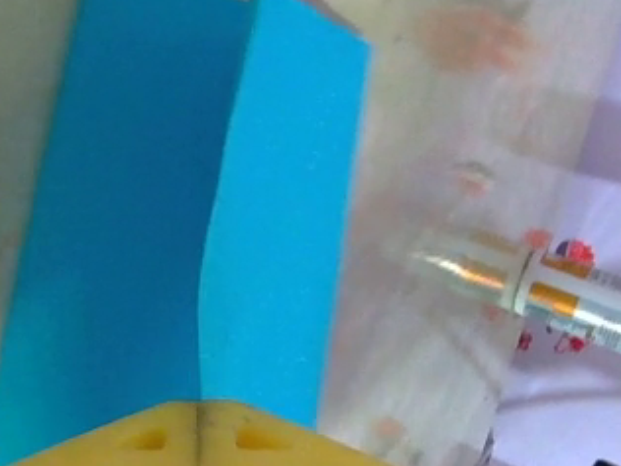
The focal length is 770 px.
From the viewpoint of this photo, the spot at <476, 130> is 320 millimeters away.
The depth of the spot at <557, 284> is 580 millimeters.
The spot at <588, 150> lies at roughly 737 millimeters from the camera.
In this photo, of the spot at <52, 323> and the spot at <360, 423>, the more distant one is the spot at <360, 423>.
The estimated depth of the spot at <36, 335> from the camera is 105 millimeters.
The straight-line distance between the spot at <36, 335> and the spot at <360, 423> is 214 millimeters.
